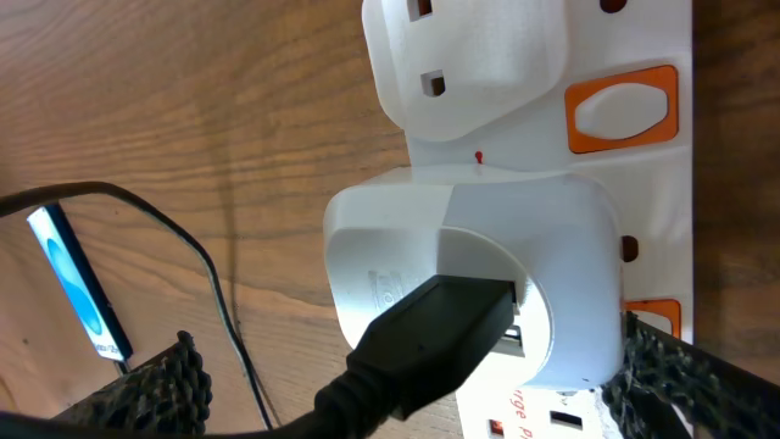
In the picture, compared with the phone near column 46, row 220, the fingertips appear lower.
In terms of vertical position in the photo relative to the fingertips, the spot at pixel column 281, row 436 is further down.
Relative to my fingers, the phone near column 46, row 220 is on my left.
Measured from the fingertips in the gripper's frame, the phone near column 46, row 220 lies 0.297 m left, 0.073 m down and 0.235 m forward.
